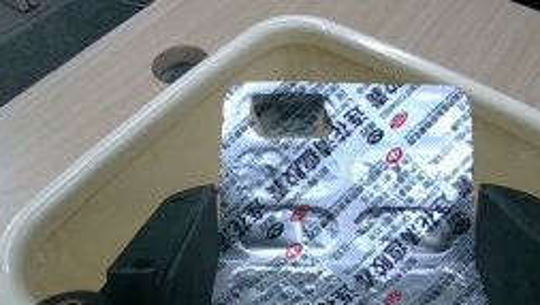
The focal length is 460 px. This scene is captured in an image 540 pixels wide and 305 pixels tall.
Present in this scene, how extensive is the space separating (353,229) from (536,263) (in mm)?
32

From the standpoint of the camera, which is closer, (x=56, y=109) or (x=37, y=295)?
(x=37, y=295)

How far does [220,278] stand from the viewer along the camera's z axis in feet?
0.284

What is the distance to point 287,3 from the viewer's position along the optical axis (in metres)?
0.458

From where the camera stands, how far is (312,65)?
0.206 metres

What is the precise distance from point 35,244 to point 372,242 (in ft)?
0.331

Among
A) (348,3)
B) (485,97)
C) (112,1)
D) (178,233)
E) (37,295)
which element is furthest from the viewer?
(112,1)

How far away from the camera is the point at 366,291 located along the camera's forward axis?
3.18 inches

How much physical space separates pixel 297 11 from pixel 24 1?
1.392 m

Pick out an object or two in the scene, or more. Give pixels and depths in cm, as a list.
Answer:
- tub (88, 182): 15.1 cm
- blister pack (344, 252): 8.5 cm

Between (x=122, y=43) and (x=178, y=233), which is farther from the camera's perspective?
(x=122, y=43)

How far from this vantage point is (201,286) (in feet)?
0.262

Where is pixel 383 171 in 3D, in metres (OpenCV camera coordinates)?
(0.022, 0.004, 0.086)

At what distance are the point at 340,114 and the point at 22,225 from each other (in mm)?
100

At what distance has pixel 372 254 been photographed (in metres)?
0.084

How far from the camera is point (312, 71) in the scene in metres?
0.208

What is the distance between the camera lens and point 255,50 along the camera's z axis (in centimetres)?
19.2

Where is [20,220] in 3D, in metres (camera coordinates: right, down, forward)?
(-0.070, 0.020, 0.136)
